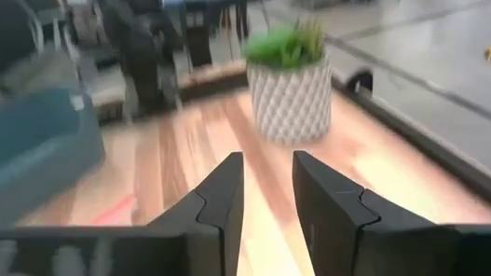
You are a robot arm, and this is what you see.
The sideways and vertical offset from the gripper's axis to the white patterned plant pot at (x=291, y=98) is 6.5 cm right and 8.6 cm down.
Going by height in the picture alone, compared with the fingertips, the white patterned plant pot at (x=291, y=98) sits higher.
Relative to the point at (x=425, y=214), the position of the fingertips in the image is higher.
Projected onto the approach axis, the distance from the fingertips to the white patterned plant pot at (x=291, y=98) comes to 32.6 cm.
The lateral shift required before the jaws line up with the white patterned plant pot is 6.5 cm right.
